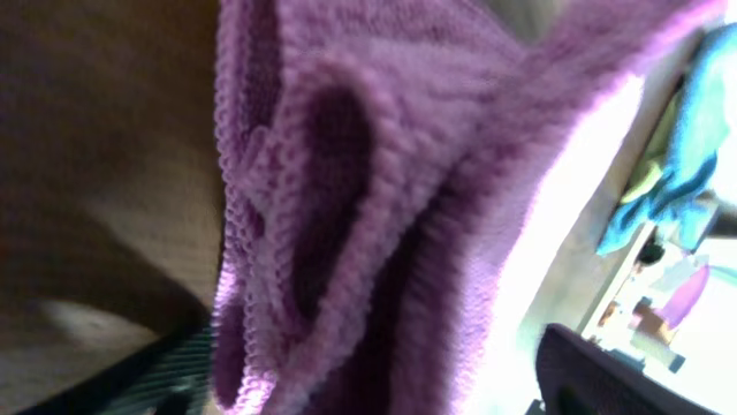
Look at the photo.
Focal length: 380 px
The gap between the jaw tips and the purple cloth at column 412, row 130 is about 2 inches.
